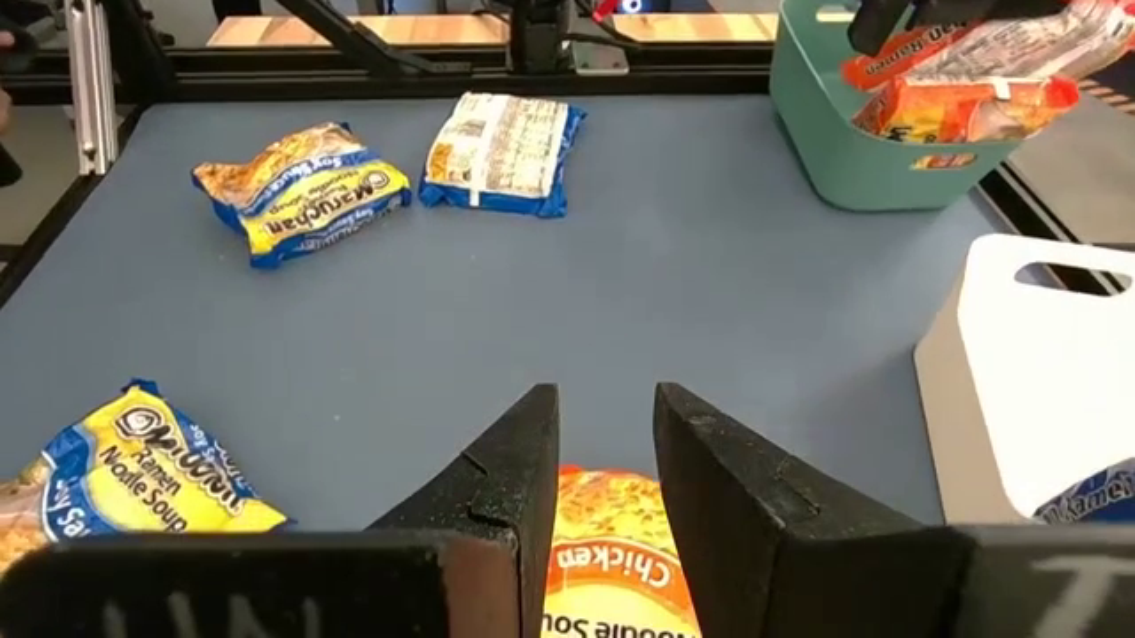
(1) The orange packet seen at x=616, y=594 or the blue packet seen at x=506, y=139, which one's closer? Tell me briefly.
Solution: That's the orange packet.
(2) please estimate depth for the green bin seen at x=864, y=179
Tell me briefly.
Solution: I'd estimate 42.1 cm.
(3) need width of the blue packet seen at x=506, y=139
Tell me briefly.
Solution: Close to 10.3 cm.
